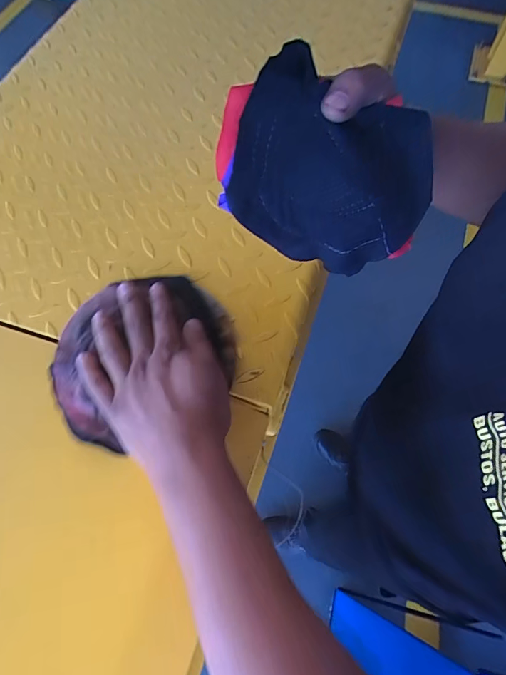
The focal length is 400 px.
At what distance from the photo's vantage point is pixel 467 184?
0.391m

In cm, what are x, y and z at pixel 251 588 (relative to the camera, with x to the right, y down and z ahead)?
(-0.1, 14.7, 23.1)

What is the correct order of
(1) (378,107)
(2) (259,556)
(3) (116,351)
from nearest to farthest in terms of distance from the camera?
(2) (259,556)
(1) (378,107)
(3) (116,351)

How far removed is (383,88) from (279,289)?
0.187 meters

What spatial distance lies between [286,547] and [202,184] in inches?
47.17

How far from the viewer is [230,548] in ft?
0.796

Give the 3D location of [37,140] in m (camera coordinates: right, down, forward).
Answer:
(-0.283, -0.258, 0.544)

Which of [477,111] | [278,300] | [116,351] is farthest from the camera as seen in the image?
[477,111]

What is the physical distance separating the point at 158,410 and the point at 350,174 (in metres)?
0.221

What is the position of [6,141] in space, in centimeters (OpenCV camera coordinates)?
(-31.0, -24.5, 52.1)

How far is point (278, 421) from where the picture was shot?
0.401 meters

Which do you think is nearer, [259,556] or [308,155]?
[259,556]

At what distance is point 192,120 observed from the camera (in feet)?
1.688

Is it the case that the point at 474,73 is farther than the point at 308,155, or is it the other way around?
the point at 474,73

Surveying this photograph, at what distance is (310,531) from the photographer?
3.961 ft

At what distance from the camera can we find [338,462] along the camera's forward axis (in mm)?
1394

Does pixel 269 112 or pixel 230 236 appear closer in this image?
pixel 269 112

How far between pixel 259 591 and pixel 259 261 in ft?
0.969

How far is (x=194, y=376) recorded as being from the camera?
1.020 ft

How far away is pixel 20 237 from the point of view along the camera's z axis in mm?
447

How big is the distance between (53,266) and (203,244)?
6.18 inches

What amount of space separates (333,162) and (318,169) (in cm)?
1.1

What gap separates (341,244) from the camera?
0.316 meters
